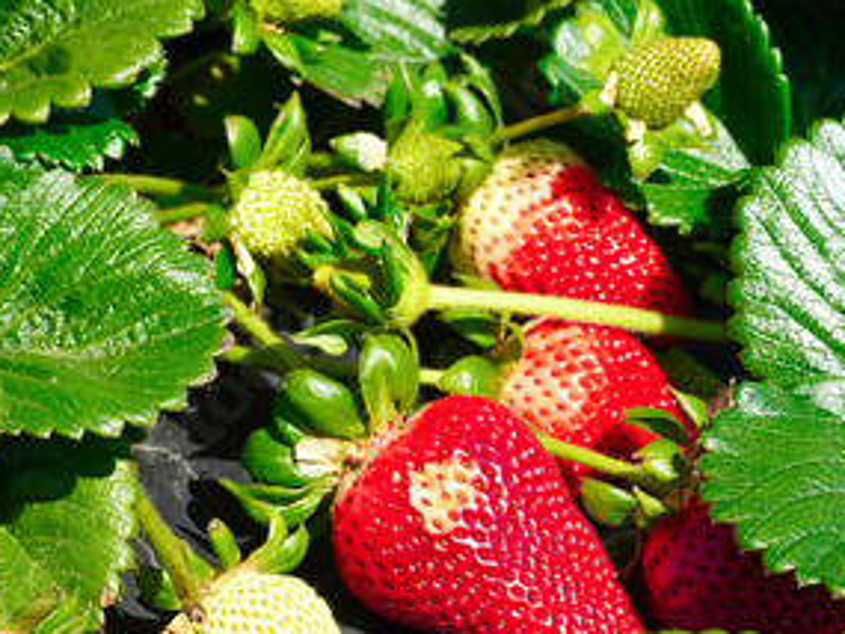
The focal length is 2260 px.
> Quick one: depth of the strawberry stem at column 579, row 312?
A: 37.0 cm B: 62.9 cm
A
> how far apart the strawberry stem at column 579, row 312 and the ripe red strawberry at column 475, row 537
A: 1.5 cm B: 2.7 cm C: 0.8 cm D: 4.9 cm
D
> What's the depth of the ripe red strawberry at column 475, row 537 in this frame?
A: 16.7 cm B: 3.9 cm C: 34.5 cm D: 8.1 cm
C
